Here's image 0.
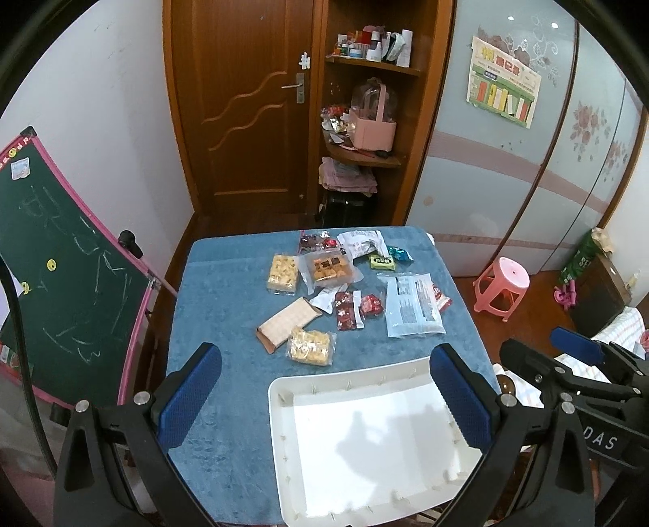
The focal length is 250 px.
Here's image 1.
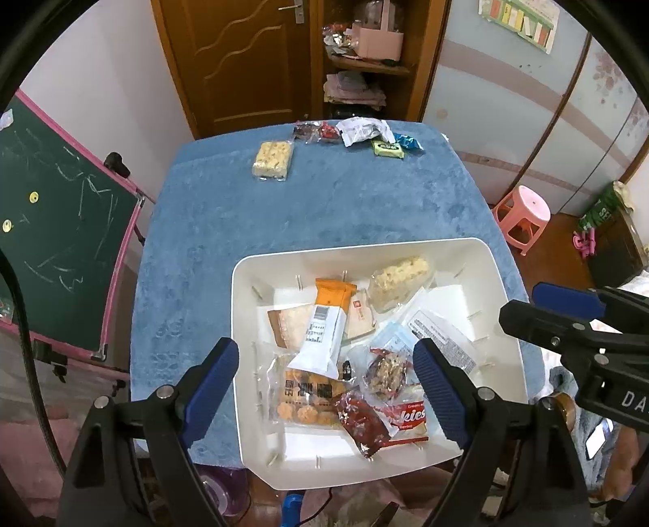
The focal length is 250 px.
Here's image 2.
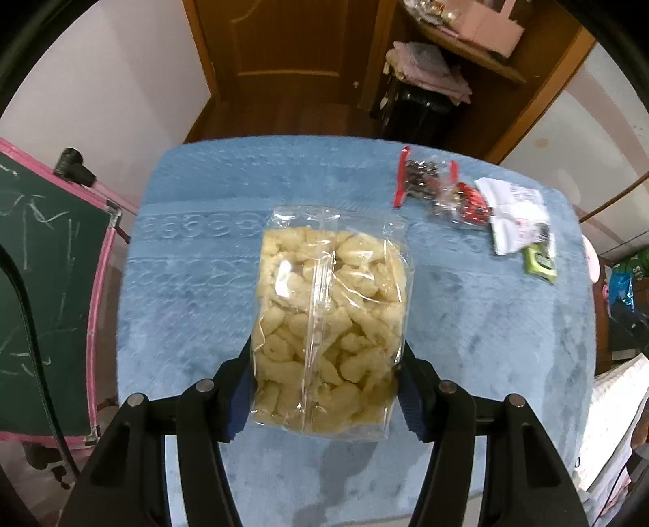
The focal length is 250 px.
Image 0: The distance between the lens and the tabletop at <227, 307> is 49.9 cm.
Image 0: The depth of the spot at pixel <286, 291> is 53.2 cm.
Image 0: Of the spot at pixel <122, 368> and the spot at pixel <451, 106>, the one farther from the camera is the spot at pixel <451, 106>.
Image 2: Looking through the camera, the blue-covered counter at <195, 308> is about 17.5 cm away.
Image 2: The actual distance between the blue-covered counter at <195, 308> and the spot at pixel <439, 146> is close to 109.9 cm.
